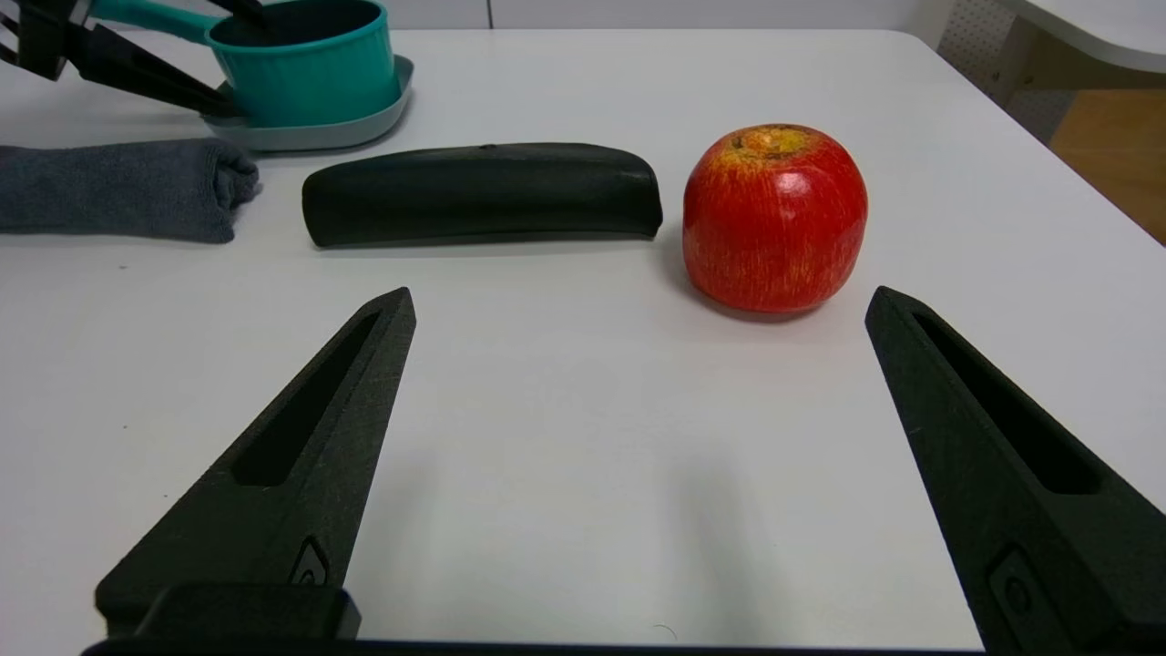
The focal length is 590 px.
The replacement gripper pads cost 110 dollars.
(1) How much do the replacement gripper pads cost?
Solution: 110 dollars
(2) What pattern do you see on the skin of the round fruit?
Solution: It has fine yellowish streaks and a yellow patch around the top.
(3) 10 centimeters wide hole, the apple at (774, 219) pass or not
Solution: Yes.
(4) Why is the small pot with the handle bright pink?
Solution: It isn't pink; it's teal.
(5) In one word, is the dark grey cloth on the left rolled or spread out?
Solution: Rolled
